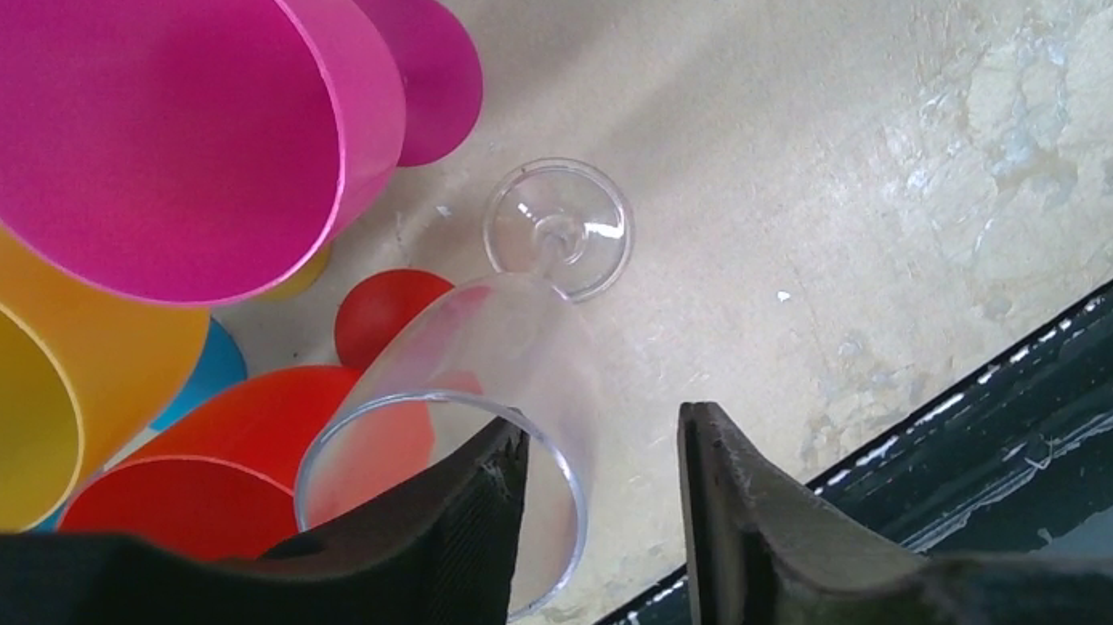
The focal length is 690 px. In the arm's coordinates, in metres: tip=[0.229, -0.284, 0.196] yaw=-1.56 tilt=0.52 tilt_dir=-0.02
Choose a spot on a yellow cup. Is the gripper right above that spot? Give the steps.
Yellow cup: at (80, 356)
Going straight down, the gripper lands at: (629, 232)
Offset right in the image ≈ -0.133 m
Offset up in the image ≈ 0.003 m
Image right, in the arm's axes = (cos(yaw), sin(yaw)) = (cos(-1.56), sin(-1.56)) = (0.011, -1.000)
Image up, in the arm's axes = (-sin(yaw), cos(yaw)) = (1.000, 0.011)
Move = offset right × image right + offset up × image up = -0.133 × (0.011, -1.000) + 0.003 × (1.000, 0.011) = (0.002, 0.133) m
Target = tip + move = (0.229, -0.284) + (0.002, 0.133) = (0.231, -0.151) m
Distance to move = √(0.002² + 0.133²) = 0.133 m
Lined up (within 0.02 m)? 0.133 ≥ 0.02, so no
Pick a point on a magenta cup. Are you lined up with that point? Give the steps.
Magenta cup: at (188, 108)
Going straight down, the gripper lands at: (629, 232)
Offset right in the image ≈ -0.128 m
Offset up in the image ≈ 0.060 m
Image right, in the arm's axes = (cos(yaw), sin(yaw)) = (cos(-1.56), sin(-1.56)) = (0.011, -1.000)
Image up, in the arm's axes = (-sin(yaw), cos(yaw)) = (1.000, 0.011)
Move = offset right × image right + offset up × image up = -0.128 × (0.011, -1.000) + 0.060 × (1.000, 0.011) = (0.059, 0.129) m
Target = tip + move = (0.229, -0.284) + (0.059, 0.129) = (0.288, -0.155) m
Distance to move = √(0.059² + 0.129²) = 0.142 m
Lined up (within 0.02 m)? 0.142 ≥ 0.02, so no
